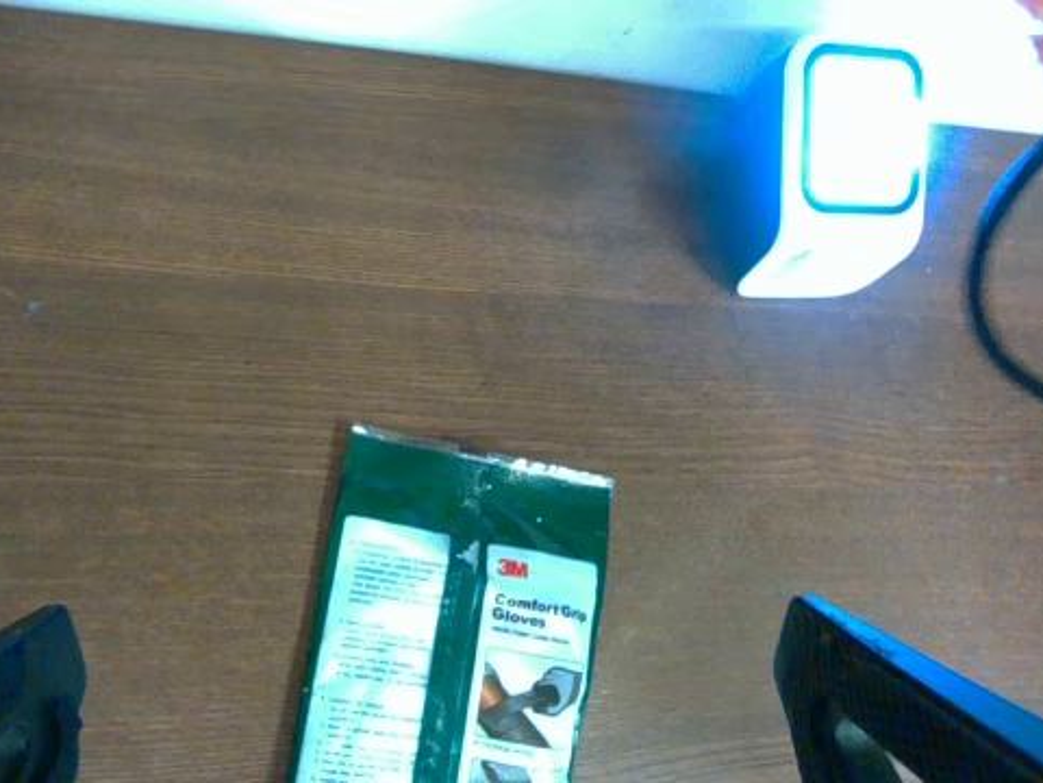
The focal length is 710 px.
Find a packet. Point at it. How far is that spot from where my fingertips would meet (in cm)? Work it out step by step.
Where the fingertips would meet: pixel (428, 643), depth: about 9.5 cm
Packet: pixel (459, 605), depth: about 33.7 cm
Forward = object depth - fingertip depth = 33.7 - 9.5 = 24.2 cm
Right of the fingertips: about 1.3 cm
Down from the fingertips: about 6.8 cm
Distance = sqrt(forward^2 + right^2 + down^2) = sqrt(24.2^2 + 1.3^2 + 6.8^2) = 25.2 cm
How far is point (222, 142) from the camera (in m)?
0.38
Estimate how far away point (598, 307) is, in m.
0.40
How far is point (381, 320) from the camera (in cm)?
37.2
